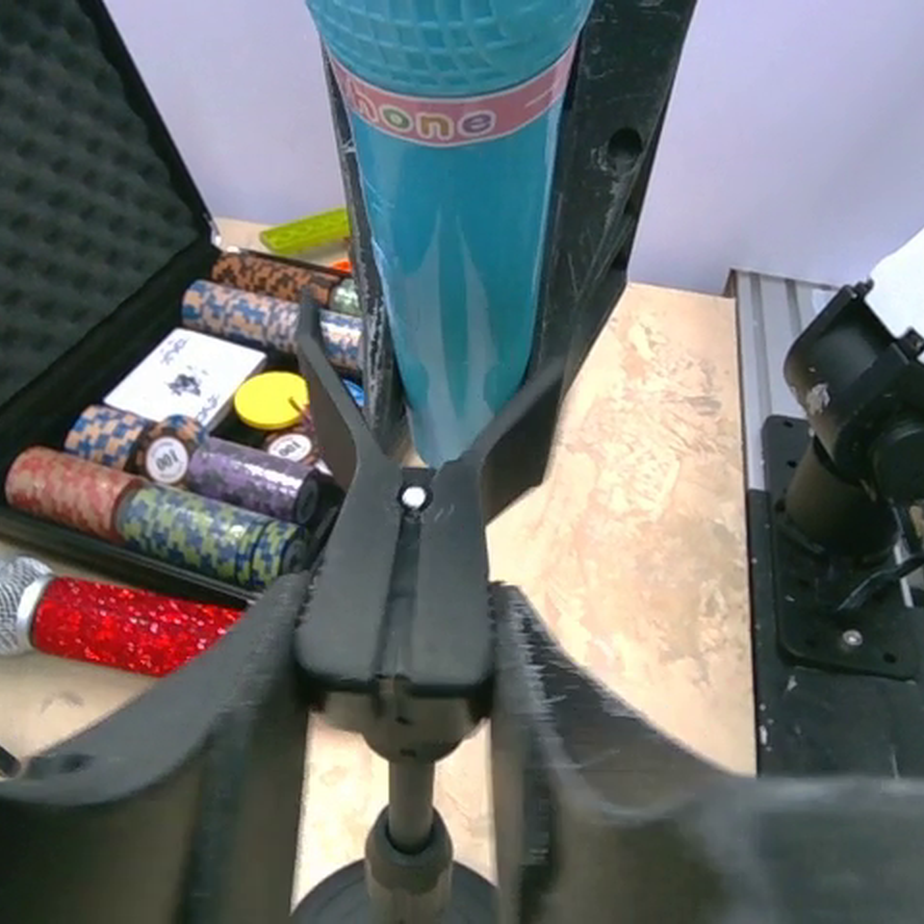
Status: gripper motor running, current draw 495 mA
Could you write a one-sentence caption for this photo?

A black robotic gripper holds a blue toy microphone above a table with a case of poker chips.

Compute the lateral displacement of the red-glitter microphone at (99, 618) from the center of the fingertips. Give it in cm.

left 15.7

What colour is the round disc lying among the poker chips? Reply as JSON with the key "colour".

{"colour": "yellow"}

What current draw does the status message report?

495 mA

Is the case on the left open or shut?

It's open

